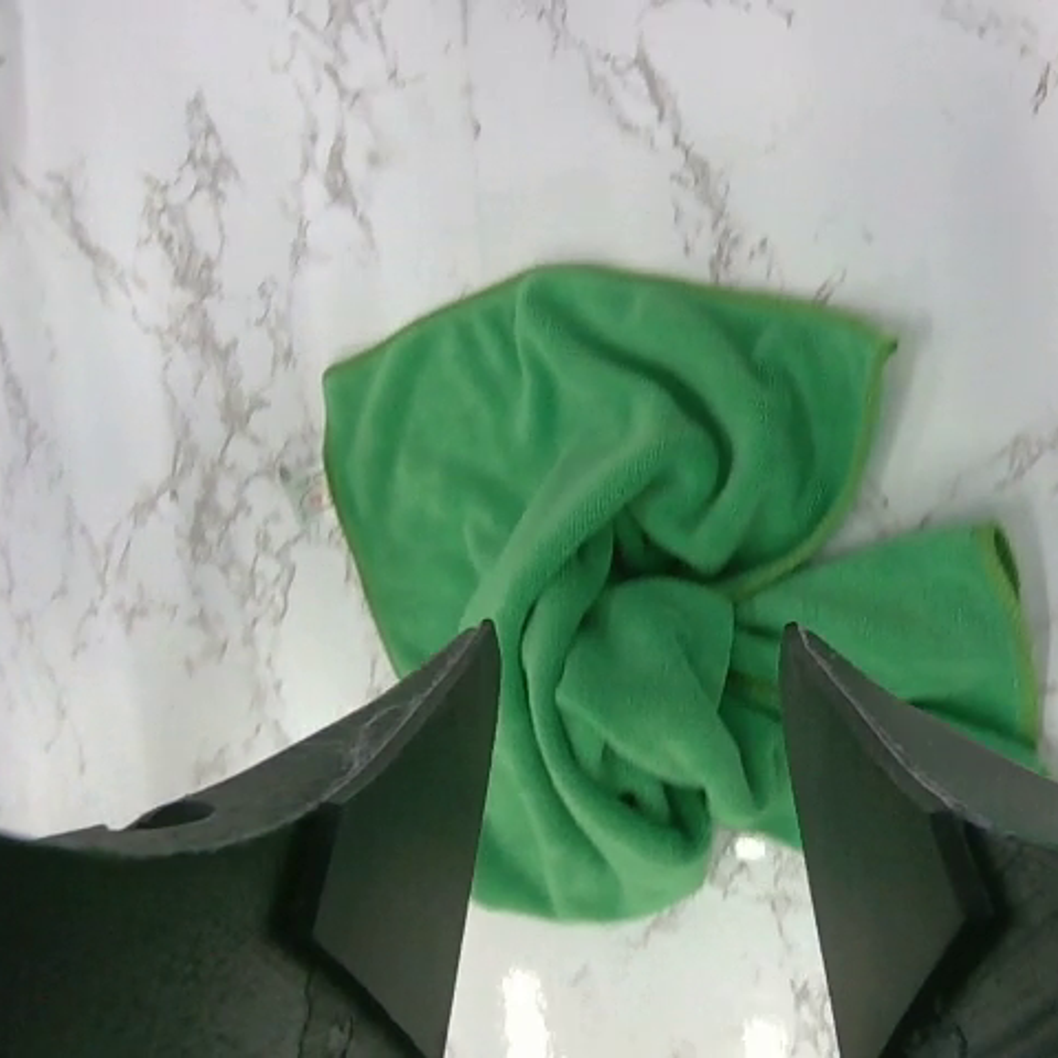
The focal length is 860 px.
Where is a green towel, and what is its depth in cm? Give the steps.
Pixel: (598, 461)
Edges: (576, 267), (784, 841)
Size in pixels = √((784 − 576)² + (841 − 267)²) = 611 px
True size ≈ 22.3 cm
Depth = focal length × true size ÷ size in pixels = 860 × 22.3 ÷ 611 = 31.4 cm
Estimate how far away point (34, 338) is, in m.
0.47
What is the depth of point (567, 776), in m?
0.29
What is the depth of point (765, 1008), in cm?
33.4
